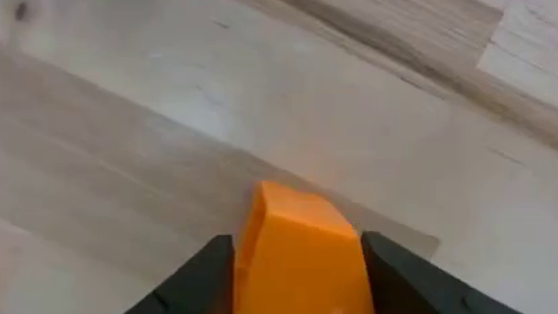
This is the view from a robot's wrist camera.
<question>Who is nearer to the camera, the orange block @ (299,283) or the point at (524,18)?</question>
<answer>the orange block @ (299,283)</answer>
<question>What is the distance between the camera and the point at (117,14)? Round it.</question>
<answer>11 centimetres</answer>
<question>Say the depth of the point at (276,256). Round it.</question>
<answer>9 centimetres</answer>
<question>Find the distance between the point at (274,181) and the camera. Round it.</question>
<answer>12 centimetres</answer>
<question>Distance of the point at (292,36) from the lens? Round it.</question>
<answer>11 centimetres</answer>
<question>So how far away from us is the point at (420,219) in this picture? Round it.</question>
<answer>12 centimetres</answer>
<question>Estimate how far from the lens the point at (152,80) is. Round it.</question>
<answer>11 centimetres</answer>
